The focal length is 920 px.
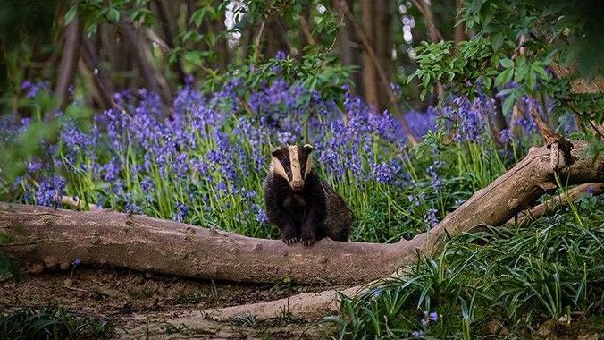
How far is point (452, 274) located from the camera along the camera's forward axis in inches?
196

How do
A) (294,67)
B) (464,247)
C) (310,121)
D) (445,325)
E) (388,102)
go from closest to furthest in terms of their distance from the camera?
(445,325), (464,247), (294,67), (310,121), (388,102)

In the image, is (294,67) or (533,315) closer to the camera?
(533,315)

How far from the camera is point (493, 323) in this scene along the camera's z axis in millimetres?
4563

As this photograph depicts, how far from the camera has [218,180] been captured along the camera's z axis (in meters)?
7.52

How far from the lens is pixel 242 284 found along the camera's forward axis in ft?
20.4

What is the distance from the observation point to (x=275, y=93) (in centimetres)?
827

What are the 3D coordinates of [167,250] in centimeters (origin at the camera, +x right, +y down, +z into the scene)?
(-89, 53, 611)

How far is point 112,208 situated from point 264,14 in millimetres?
2057

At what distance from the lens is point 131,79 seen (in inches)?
557

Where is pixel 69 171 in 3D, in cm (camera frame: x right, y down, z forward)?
(-208, 1, 823)

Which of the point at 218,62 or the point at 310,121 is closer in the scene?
the point at 310,121

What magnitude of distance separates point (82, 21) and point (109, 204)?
3.07 m

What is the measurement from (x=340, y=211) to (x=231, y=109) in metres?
1.94

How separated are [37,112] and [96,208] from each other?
2.54m

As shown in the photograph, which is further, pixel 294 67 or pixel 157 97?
pixel 157 97

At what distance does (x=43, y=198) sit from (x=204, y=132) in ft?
4.76

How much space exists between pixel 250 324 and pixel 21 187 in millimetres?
4024

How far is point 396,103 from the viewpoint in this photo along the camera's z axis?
29.0 ft

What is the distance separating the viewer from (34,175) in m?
8.29

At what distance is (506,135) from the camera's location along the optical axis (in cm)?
740

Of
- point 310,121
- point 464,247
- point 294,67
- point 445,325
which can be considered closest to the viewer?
point 445,325

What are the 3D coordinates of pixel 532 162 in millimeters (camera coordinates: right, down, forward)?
(1434, -47, 5727)
